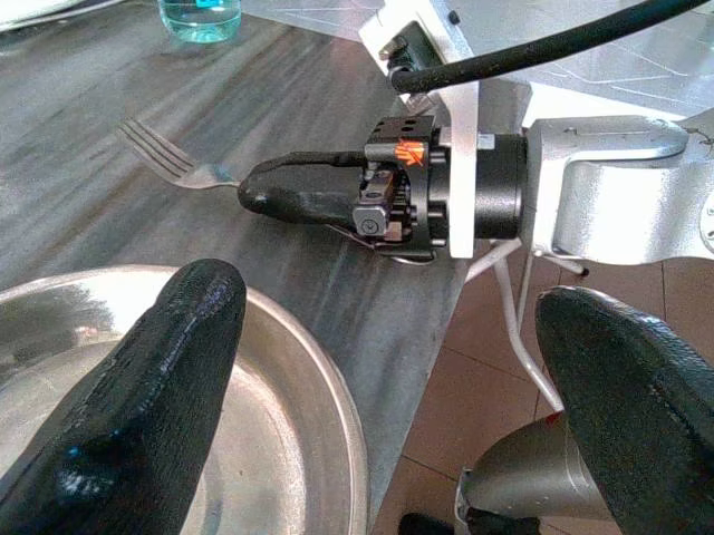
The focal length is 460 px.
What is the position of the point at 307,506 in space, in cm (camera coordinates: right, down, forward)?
(-1.8, 7.7, 14.6)

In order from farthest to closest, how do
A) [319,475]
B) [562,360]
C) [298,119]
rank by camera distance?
[298,119] → [319,475] → [562,360]

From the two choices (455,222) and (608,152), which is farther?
(455,222)

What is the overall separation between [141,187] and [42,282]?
0.340 ft

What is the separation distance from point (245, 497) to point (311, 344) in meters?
0.054

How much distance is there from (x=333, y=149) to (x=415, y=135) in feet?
0.360

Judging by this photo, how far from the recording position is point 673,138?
16.8 cm

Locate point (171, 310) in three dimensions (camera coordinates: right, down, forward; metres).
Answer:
(-0.032, 0.007, 0.076)

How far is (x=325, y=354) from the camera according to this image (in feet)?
0.523

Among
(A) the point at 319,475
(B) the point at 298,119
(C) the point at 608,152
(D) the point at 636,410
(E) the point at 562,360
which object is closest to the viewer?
(D) the point at 636,410

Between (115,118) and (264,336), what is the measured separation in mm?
220

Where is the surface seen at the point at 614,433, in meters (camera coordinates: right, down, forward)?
(0.042, 0.027, 0.075)

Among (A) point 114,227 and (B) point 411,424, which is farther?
(A) point 114,227

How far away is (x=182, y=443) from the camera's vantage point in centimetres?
7.1

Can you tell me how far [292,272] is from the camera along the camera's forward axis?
0.717 feet

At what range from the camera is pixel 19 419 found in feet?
0.493

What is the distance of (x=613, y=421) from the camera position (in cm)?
7.5

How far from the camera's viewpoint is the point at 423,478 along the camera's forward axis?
2.774ft

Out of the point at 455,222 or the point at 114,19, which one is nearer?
the point at 455,222

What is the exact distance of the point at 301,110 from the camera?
1.066 feet

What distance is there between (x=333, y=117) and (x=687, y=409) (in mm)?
296

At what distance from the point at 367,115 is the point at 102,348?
0.236 m

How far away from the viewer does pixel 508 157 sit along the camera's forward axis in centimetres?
18.9
